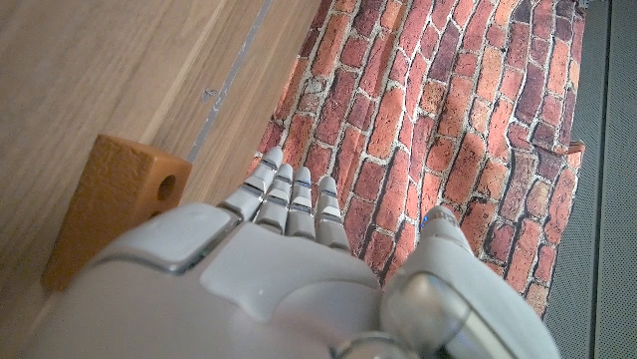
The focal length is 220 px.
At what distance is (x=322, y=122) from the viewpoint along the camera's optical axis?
0.560 m

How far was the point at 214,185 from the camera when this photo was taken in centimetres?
36.5

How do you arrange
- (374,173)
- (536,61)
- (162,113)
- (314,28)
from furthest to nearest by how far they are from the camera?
(536,61) → (314,28) → (374,173) → (162,113)

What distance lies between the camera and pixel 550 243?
58.9cm

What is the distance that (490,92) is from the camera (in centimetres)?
63.2

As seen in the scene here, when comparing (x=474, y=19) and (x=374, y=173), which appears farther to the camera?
(x=474, y=19)

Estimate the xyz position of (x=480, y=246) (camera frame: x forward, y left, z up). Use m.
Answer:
(0.591, -0.421, -0.146)

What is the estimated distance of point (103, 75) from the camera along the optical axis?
0.134 meters

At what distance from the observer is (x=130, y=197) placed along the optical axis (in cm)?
14.6

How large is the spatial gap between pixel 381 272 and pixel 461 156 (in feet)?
1.188

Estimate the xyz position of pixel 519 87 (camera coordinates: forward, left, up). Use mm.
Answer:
(648, -576, 271)

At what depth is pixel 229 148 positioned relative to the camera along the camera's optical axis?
1.212 ft

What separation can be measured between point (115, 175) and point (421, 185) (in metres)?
0.615

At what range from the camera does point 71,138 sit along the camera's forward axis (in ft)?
0.426

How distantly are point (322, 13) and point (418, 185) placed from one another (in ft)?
1.682

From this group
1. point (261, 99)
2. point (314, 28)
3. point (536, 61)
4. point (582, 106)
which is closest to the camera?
point (261, 99)

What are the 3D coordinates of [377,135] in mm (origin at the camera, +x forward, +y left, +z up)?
(556, -139, 121)

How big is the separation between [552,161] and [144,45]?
33.45 inches

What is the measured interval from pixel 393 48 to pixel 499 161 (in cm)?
39.2

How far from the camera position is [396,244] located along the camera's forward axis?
52.9cm

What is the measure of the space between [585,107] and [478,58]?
91.2 cm

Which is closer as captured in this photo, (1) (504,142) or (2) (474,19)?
(1) (504,142)

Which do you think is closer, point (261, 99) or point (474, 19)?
point (261, 99)
